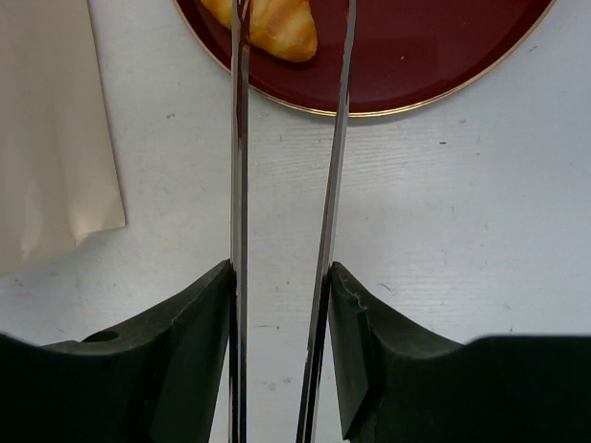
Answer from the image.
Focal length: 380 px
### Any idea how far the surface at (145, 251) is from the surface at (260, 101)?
~165 mm

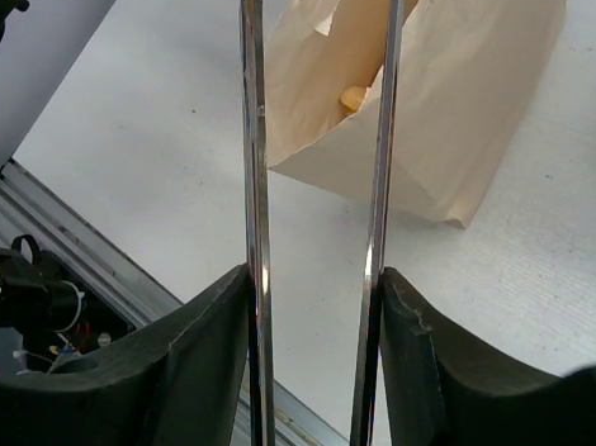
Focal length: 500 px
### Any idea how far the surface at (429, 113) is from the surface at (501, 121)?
~169 mm

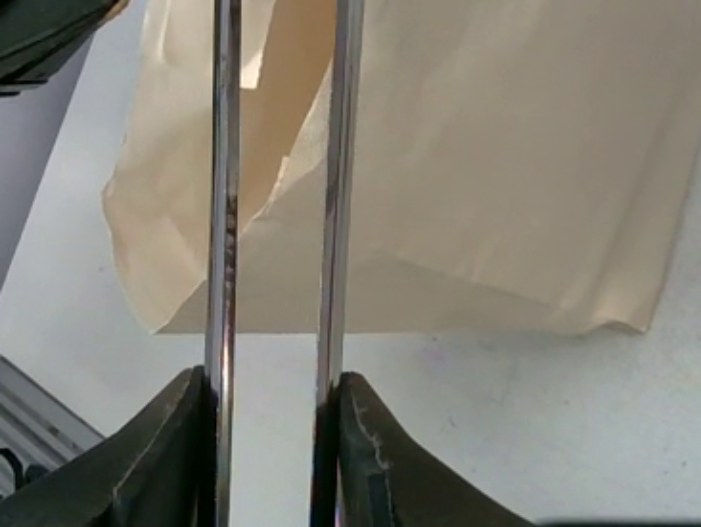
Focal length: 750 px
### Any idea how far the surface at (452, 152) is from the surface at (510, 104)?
~34 mm

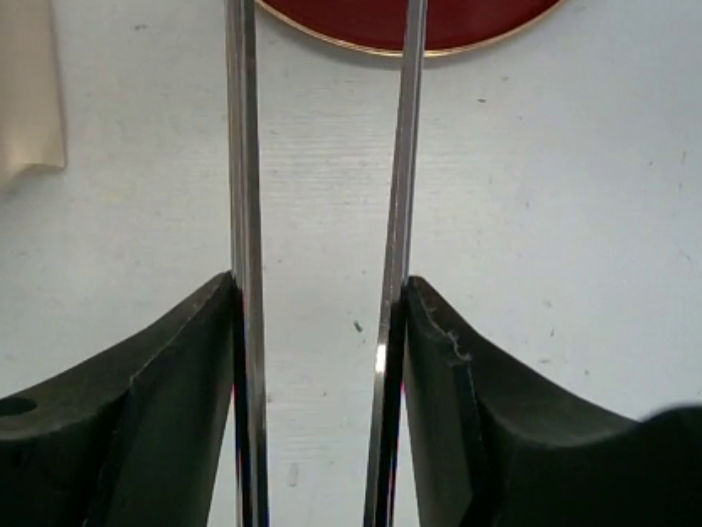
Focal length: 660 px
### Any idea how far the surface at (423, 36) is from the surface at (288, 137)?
~107 mm

